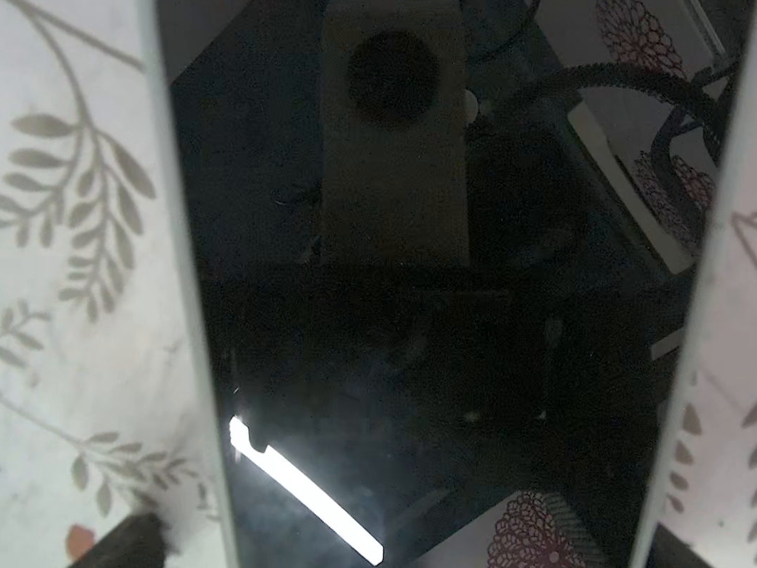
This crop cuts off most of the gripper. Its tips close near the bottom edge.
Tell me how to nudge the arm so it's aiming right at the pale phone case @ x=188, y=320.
0.03 m to the left and 0.04 m up, roughly.

